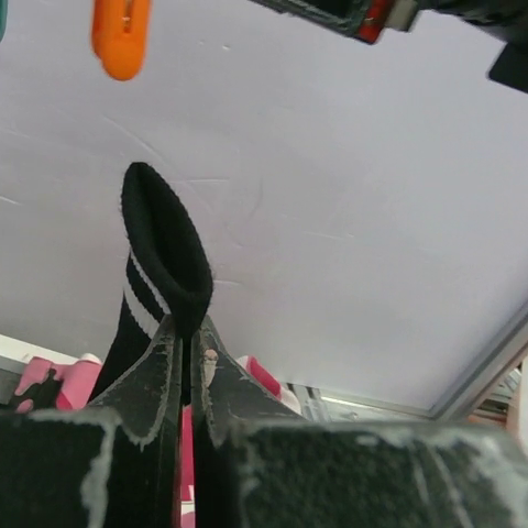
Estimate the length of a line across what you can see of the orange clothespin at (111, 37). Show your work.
Physical size ≈ 1.5 cm
Edges: (92, 36), (145, 41)
Size in the image = sqrt((145 - 92)^2 + (41 - 36)^2) = 53 px
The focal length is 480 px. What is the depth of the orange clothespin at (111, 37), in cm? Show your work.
Depth = focal length * physical size / size in the image = 480 * 1.5 / 53 = 13.6 cm
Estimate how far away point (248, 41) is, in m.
0.409
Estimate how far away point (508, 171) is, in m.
0.502
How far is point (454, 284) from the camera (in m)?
0.579
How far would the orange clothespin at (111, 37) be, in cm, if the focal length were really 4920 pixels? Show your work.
Depth = focal length * physical size / size in the image = 4920 * 1.5 / 53 = 139.2 cm
